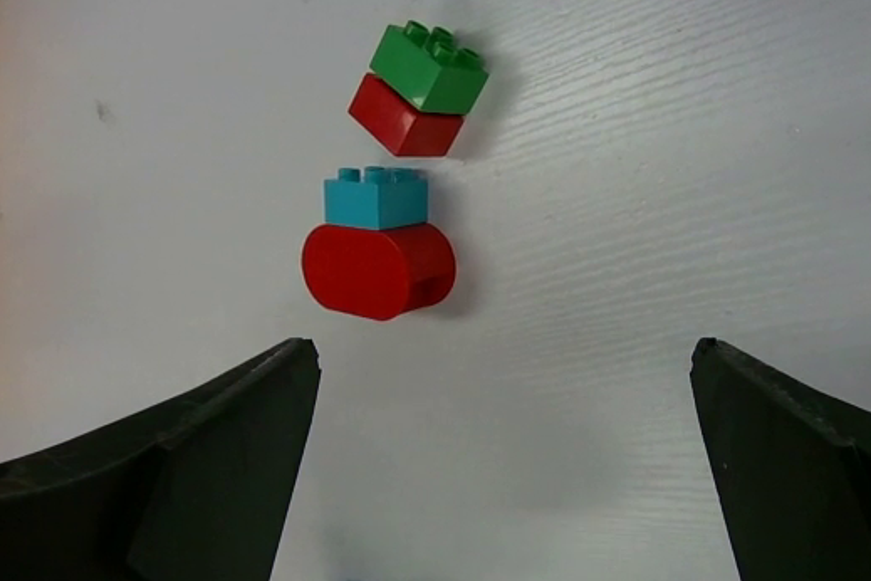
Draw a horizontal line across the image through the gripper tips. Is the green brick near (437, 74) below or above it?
Above.

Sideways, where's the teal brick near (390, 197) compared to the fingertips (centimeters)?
Left 4.6 cm.

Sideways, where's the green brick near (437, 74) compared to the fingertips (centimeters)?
Left 2.4 cm.

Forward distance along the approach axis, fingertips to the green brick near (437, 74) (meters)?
0.128 m.

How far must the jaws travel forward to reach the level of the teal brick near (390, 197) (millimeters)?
114 mm.

